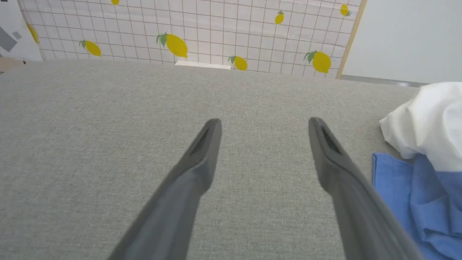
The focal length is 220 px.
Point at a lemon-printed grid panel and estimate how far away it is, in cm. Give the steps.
Location: (194, 8)
Edge pixels: (23, 16), (357, 16)
Size in pixels = 357 - 23 = 334 px
True size: about 125.2 cm
Depth = focal length * true size / size in pixels = 220 * 125.2 / 334 = 82.5 cm
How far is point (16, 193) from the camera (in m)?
0.173
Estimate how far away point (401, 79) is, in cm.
115.8
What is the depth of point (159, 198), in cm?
6.7
